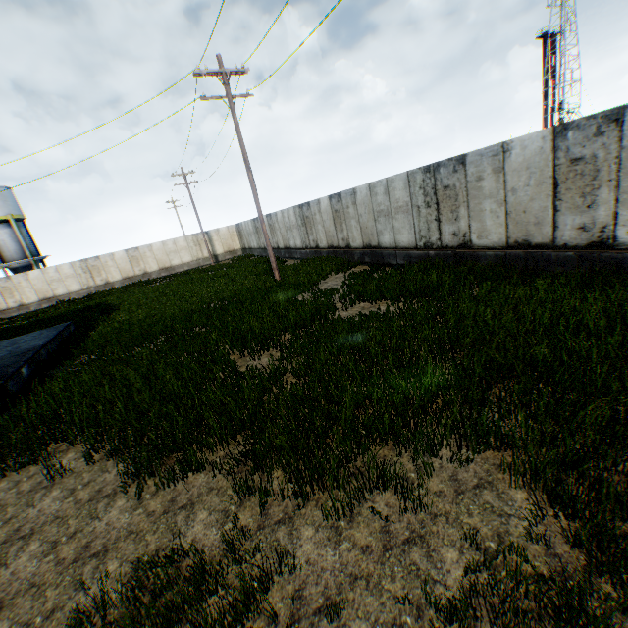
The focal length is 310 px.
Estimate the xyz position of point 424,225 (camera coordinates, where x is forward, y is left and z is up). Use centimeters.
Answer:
(1188, -417, 336)

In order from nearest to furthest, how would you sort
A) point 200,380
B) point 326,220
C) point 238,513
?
1. point 238,513
2. point 200,380
3. point 326,220

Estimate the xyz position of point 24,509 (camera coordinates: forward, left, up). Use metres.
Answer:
(4.68, 4.32, -2.92)

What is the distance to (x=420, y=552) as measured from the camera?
294 cm

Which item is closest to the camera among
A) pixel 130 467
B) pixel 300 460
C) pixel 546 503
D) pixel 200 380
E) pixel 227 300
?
pixel 546 503

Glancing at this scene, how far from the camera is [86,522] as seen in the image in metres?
4.18

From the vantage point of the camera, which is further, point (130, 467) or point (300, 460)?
point (130, 467)

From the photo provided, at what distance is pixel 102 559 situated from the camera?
361 cm

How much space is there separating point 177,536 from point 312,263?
1549 centimetres

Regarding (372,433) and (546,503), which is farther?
(372,433)

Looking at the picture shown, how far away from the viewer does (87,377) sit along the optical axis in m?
8.09

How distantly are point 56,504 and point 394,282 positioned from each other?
9.73m

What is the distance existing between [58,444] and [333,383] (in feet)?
18.4

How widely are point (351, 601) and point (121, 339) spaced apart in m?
11.7

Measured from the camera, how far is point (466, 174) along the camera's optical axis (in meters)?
9.73

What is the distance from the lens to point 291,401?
209 inches

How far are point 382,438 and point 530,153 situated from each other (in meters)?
8.31

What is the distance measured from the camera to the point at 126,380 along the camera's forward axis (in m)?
7.76

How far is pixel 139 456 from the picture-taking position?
4926 mm

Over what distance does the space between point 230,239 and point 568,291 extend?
35.4m

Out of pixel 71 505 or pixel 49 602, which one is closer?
pixel 49 602

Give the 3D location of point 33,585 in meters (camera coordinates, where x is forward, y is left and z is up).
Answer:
(3.50, 3.12, -3.02)

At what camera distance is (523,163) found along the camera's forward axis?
8250 mm
